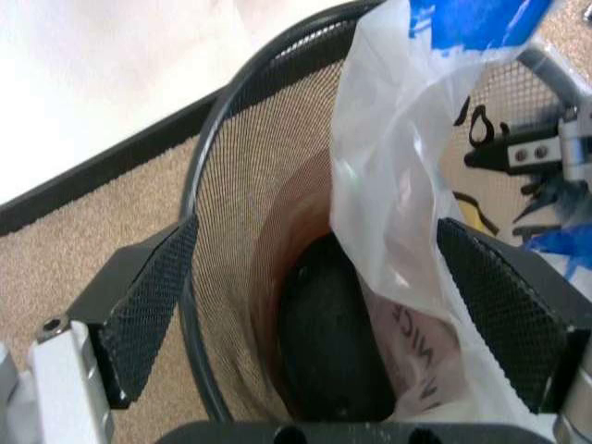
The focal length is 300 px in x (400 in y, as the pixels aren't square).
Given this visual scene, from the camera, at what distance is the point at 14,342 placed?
452mm

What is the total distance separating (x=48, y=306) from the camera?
18.30 inches

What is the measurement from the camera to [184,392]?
0.396m

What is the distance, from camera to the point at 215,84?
481 millimetres

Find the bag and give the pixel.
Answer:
(398, 185)

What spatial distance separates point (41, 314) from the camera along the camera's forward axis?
1.518 ft

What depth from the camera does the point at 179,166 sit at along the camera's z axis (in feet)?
1.656
